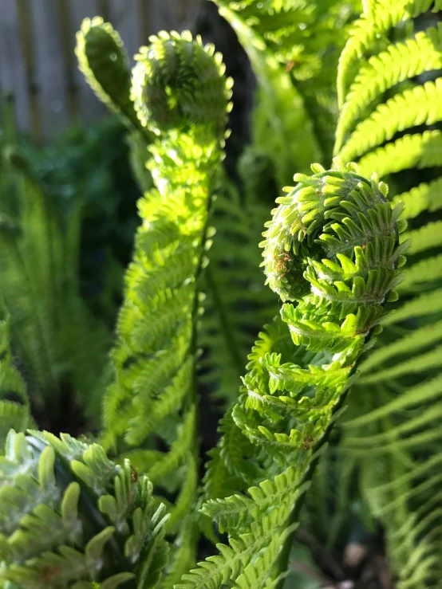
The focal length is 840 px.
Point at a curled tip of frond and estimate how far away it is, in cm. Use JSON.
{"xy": [333, 237], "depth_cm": 25.0}
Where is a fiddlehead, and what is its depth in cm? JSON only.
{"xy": [171, 272], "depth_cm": 35.7}
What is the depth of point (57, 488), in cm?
24.3
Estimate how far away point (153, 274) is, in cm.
35.4
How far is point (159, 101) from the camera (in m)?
0.333
